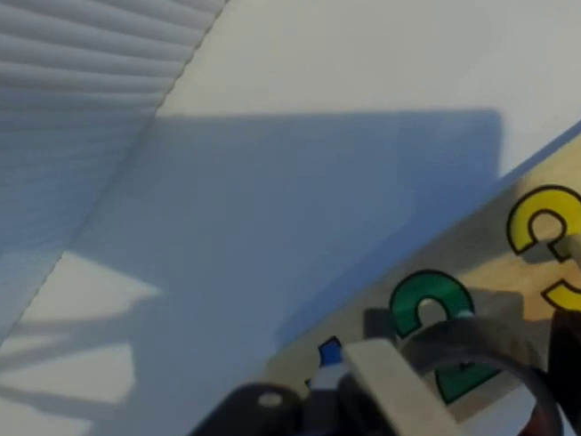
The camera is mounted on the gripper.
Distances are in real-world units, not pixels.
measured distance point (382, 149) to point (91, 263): 0.12 m.
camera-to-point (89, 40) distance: 0.17 m.
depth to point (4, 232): 0.21 m.
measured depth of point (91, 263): 0.25 m.
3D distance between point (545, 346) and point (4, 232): 0.17 m.
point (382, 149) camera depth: 0.21 m.
